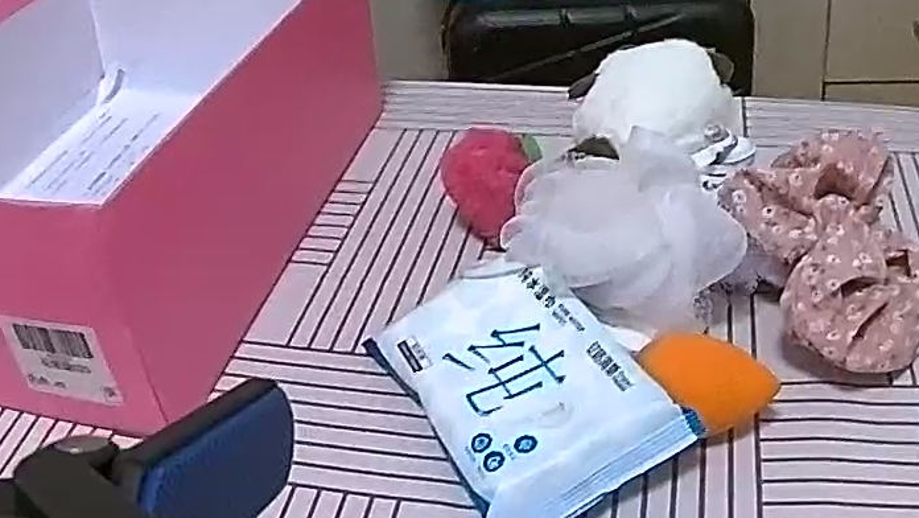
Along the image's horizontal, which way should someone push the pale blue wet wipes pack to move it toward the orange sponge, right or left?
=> right
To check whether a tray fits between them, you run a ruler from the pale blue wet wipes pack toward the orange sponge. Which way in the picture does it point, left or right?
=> right
